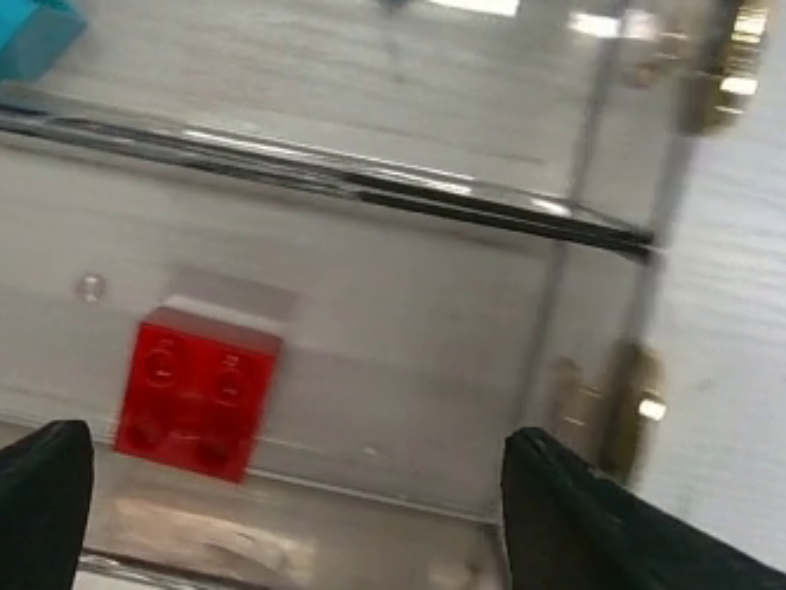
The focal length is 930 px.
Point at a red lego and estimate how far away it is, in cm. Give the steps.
Location: (201, 388)
Endpoints: (127, 369), (267, 405)
Span in the image = sqrt((267 - 127)**2 + (405 - 369)**2) = 145 px
Physical span ~ 3.2 cm
Depth = focal length * physical span / span in the image = 930 * 3.2 / 145 = 20.5 cm
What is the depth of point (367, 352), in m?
0.224
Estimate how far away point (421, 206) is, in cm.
15.8
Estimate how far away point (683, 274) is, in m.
0.215
